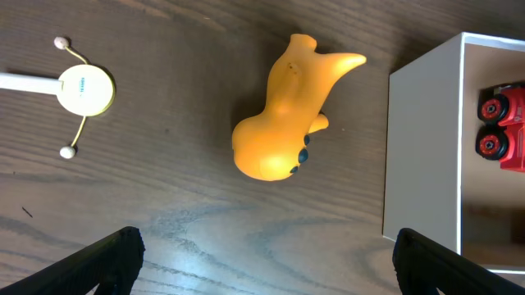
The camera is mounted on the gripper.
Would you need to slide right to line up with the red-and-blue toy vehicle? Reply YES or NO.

YES

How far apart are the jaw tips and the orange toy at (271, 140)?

5 inches

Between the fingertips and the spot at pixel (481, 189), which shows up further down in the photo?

the fingertips

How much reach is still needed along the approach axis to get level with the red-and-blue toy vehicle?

8 inches

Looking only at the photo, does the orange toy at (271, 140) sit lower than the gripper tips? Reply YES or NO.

NO

